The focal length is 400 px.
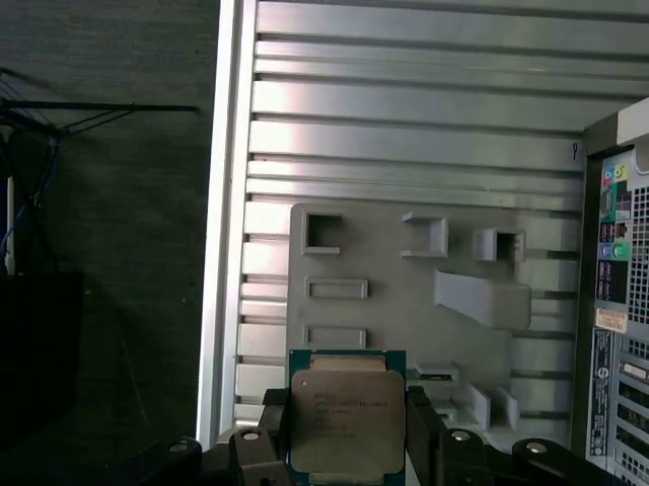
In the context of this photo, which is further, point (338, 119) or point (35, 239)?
point (35, 239)

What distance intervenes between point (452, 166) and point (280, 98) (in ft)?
0.600

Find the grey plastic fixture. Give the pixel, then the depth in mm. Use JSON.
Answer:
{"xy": [406, 304], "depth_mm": 388}

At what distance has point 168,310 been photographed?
123.8cm

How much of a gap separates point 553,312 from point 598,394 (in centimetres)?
8.4

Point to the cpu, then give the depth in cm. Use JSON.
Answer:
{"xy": [347, 417], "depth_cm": 15.0}

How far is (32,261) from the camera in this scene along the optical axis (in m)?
1.230

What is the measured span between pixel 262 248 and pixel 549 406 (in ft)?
1.062

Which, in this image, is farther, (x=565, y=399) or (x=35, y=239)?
(x=35, y=239)

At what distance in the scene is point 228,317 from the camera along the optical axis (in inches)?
15.55

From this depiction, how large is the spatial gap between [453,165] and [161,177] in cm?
106.9

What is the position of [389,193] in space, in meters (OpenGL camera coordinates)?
(0.066, 0.052, -0.395)

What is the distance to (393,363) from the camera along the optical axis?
162 mm

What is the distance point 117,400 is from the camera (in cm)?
123.8

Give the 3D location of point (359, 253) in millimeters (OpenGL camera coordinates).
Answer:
(36, -6, -388)

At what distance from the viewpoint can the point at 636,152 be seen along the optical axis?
33.6 cm

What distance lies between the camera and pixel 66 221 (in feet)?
4.102

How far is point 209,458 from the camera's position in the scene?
0.109 meters

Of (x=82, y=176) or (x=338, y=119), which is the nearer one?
(x=338, y=119)
